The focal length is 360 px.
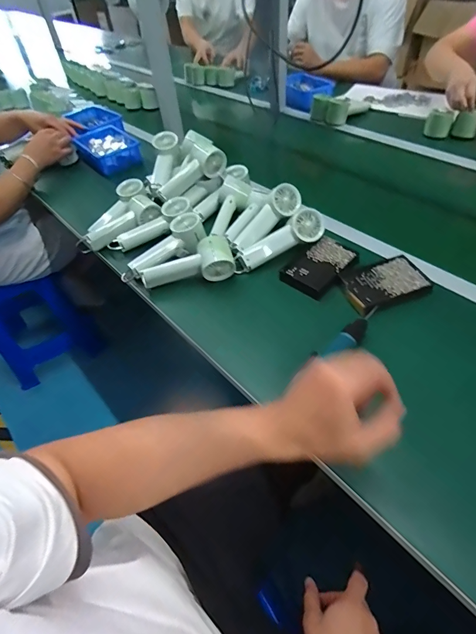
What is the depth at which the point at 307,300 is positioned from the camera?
2.527ft

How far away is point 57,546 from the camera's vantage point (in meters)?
0.259

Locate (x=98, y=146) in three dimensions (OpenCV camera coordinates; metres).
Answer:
(-0.430, -0.524, 1.096)

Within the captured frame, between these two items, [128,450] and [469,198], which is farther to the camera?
[469,198]

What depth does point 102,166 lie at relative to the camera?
41.52 inches

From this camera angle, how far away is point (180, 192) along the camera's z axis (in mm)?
845

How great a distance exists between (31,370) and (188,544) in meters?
1.201

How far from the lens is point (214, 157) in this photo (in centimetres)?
81.0

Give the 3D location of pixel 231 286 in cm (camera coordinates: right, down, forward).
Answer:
(-1.3, -6.3, 73.2)

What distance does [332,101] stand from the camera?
1.117 meters

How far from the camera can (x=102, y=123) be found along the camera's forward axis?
121.1 centimetres

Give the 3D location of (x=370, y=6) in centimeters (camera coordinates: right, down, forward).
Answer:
(53.6, -125.3, 144.0)

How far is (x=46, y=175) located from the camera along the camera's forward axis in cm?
105.5

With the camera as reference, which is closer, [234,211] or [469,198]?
[234,211]

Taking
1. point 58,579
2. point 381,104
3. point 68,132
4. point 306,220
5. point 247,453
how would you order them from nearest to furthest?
point 58,579 → point 247,453 → point 306,220 → point 68,132 → point 381,104

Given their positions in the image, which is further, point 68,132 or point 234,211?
point 68,132

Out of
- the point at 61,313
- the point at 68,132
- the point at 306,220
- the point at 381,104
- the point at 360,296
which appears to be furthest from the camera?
the point at 61,313

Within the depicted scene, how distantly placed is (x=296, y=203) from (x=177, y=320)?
34.7cm

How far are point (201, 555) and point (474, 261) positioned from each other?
1143 mm

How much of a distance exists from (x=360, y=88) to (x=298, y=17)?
1.847 feet

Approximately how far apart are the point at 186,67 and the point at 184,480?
1726 mm

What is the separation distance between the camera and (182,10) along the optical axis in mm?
1817

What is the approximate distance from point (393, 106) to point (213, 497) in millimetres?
1333
